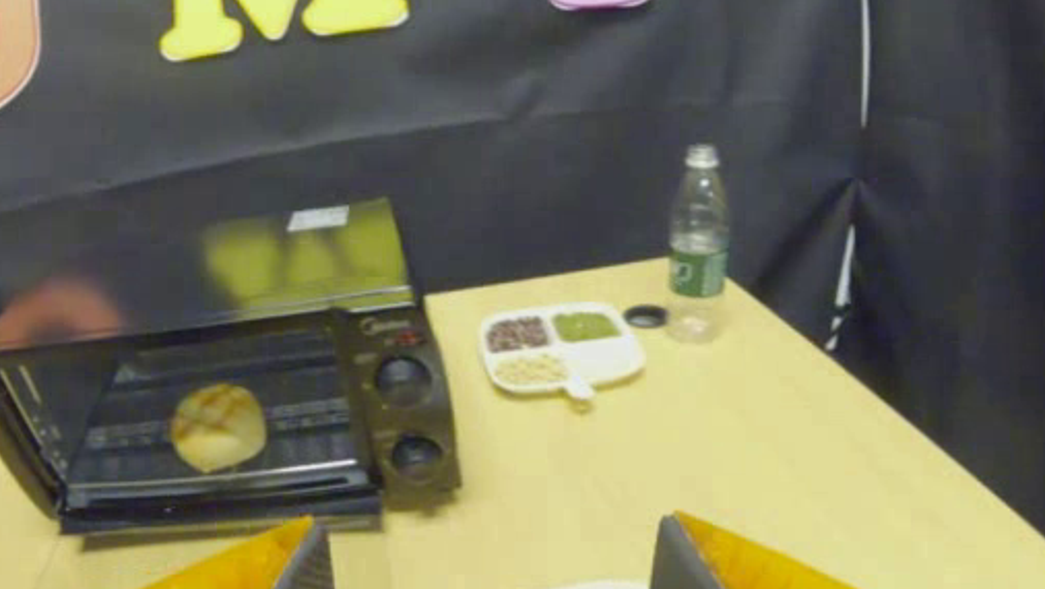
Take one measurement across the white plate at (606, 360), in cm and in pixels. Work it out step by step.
True size: about 15.4 cm
Edge pixels: (484, 362), (638, 344)
Apparent size = sqrt((638 - 484)^2 + (362 - 344)^2) = 155 px
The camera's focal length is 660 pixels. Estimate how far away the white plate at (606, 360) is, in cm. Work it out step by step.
Distance from the camera = focal length * true size / apparent size = 660 * 15.4 / 155 = 65.6 cm
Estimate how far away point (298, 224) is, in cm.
57.1
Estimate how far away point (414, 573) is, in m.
0.413
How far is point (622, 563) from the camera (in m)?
0.407
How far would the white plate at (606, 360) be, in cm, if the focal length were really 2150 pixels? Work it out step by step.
Distance from the camera = focal length * true size / apparent size = 2150 * 15.4 / 155 = 213.6 cm
